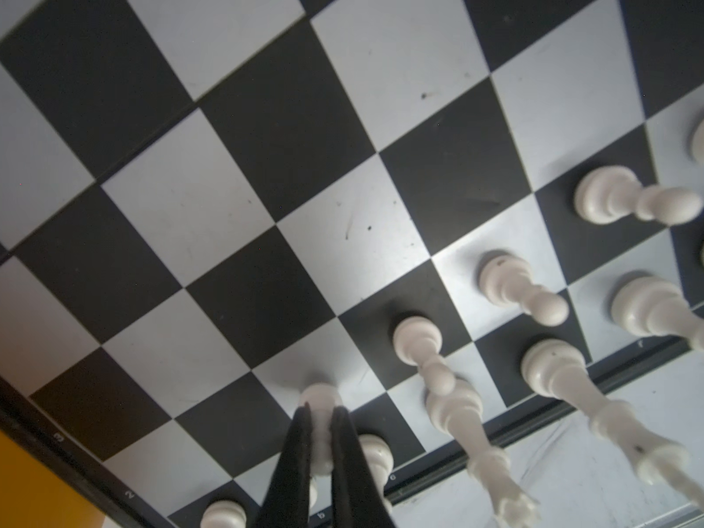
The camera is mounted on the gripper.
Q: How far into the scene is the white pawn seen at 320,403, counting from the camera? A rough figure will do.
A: about 10 cm
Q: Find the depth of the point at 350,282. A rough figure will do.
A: about 10 cm
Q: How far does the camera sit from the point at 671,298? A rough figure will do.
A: about 10 cm
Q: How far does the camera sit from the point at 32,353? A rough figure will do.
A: about 9 cm
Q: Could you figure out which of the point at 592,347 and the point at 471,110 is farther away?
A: the point at 592,347
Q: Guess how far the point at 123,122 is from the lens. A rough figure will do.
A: about 7 cm
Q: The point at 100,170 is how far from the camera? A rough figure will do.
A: about 8 cm
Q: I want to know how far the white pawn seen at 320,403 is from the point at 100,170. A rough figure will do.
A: about 9 cm
